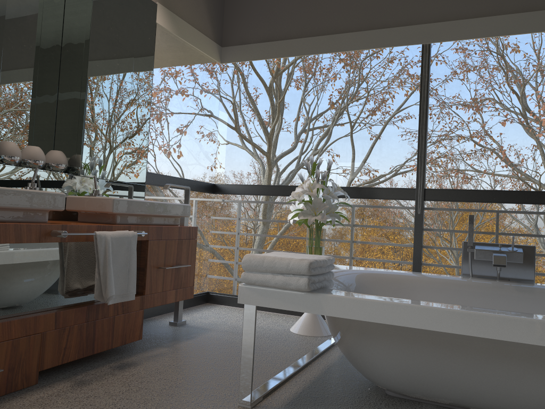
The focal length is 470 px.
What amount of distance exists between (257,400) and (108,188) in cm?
174

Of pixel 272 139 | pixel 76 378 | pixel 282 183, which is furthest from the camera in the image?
pixel 282 183

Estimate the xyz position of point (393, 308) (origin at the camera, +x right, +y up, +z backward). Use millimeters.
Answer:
(443, -400, -1736)

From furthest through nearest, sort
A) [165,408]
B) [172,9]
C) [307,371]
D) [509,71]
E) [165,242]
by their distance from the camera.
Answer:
[509,71] > [172,9] > [165,242] > [307,371] > [165,408]

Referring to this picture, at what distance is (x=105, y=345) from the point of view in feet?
8.05

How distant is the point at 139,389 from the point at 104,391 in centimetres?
15

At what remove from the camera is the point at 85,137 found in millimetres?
2863

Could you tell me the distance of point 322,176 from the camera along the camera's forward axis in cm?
338

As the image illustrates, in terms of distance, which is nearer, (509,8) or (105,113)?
(105,113)

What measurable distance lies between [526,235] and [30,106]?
19.1 ft

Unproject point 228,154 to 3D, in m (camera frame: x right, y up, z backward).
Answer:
(-0.65, 0.67, -6.94)

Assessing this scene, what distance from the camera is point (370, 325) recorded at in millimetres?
1989

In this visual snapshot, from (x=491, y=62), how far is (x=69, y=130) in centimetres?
458

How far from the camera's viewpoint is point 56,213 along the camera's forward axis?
2.71 meters

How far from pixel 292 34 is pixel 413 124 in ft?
7.05

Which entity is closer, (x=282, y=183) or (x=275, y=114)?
(x=275, y=114)

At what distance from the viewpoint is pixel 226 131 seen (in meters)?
6.94

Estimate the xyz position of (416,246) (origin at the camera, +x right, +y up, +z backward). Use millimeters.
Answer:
(1078, -352, -3535)

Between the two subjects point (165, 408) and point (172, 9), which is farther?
point (172, 9)

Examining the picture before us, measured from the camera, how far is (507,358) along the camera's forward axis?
178 cm

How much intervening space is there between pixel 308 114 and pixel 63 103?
1695cm

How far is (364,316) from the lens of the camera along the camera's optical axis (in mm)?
1776

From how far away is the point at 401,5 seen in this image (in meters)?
3.68
